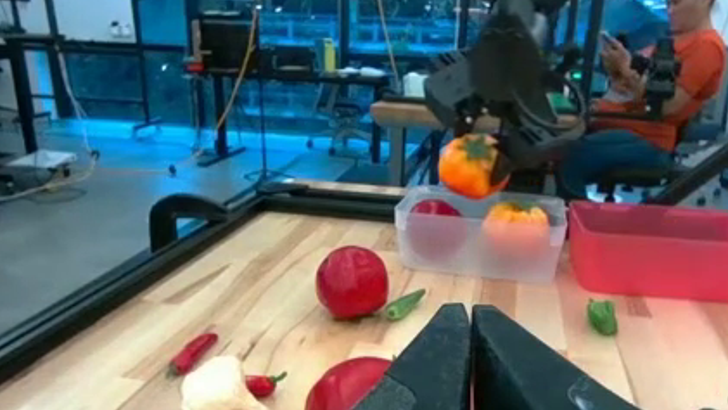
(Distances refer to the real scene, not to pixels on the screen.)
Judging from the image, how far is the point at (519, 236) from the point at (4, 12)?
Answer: 4.404 meters
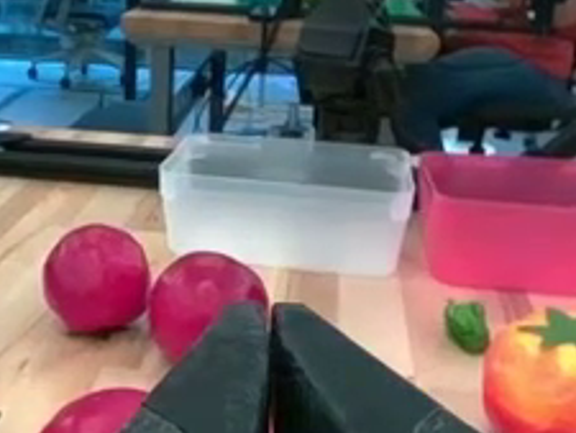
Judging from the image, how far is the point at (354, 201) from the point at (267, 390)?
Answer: 0.513 meters
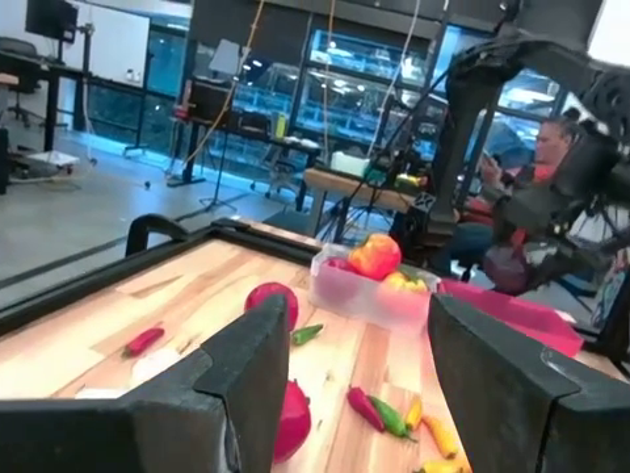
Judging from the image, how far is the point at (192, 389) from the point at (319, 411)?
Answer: 0.373 meters
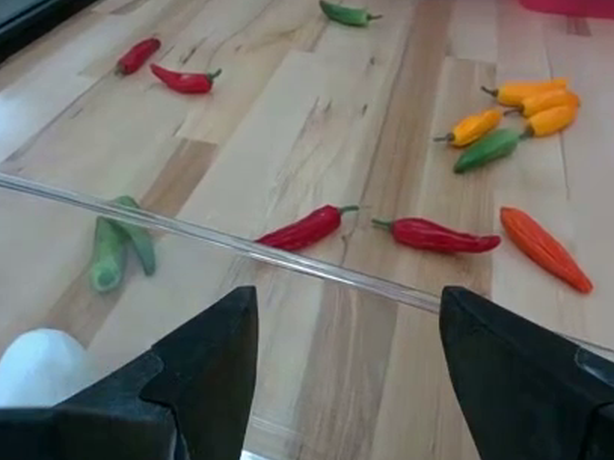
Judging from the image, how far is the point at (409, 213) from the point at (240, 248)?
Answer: 0.099 meters
